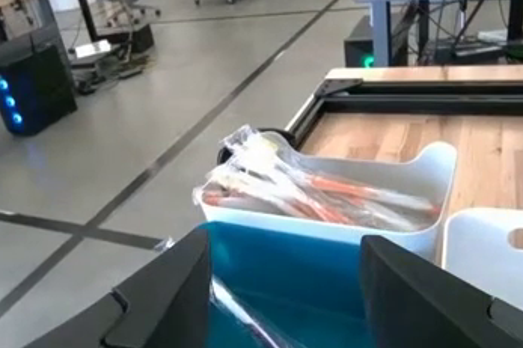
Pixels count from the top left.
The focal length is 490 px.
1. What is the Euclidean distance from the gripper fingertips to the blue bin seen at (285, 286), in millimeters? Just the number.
295
